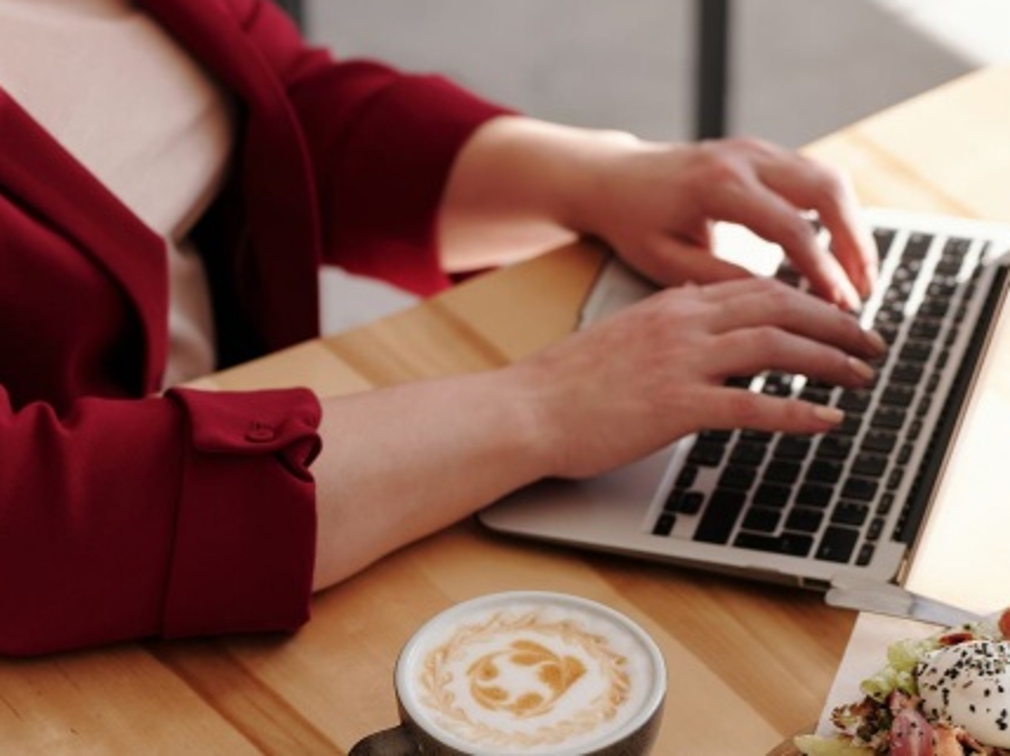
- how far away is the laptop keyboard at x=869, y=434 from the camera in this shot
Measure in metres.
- Approx. 1.61 m
